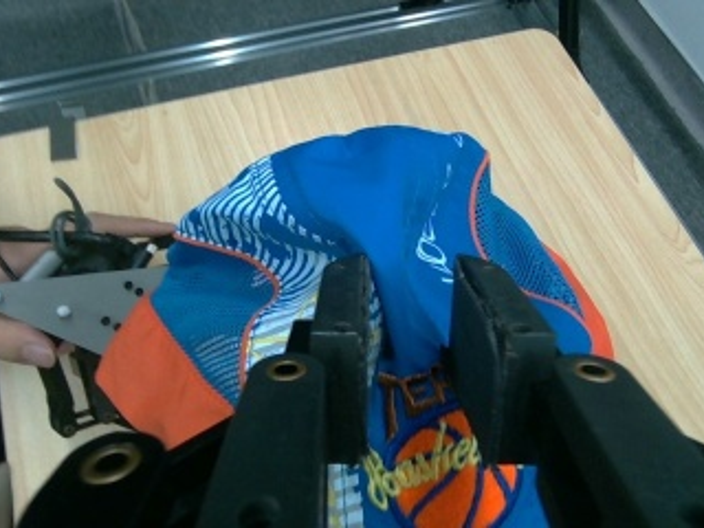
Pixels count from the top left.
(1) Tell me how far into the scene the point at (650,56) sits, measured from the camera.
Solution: approximately 1363 mm
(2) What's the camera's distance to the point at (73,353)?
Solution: approximately 302 mm
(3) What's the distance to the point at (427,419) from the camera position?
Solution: approximately 95 mm
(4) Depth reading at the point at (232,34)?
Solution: approximately 1278 mm
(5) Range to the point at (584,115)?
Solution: approximately 495 mm
